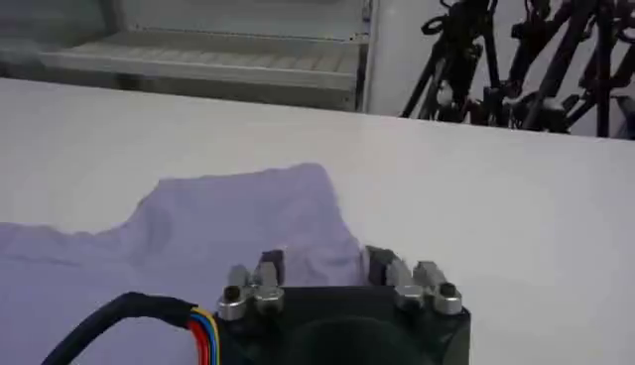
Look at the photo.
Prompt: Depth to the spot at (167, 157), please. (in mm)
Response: That's 339 millimetres.

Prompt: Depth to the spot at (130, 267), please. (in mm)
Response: That's 217 millimetres.

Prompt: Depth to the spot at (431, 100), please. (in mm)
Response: That's 866 millimetres.

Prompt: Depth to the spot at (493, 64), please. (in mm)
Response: That's 888 millimetres.

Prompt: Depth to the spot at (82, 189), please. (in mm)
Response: That's 290 millimetres.

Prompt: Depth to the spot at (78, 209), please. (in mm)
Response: That's 267 millimetres.

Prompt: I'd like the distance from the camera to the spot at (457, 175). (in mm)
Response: Looks like 325 millimetres.

